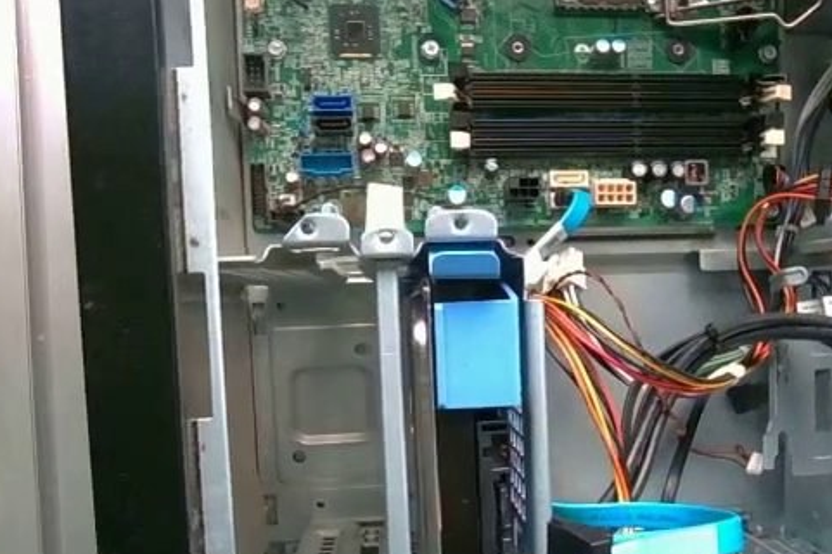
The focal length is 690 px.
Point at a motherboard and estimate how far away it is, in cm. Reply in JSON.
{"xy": [466, 61], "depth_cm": 30.8}
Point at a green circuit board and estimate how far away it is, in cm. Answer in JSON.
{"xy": [339, 19], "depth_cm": 30.1}
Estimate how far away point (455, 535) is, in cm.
17.5
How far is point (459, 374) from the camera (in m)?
0.169
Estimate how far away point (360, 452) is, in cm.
32.5
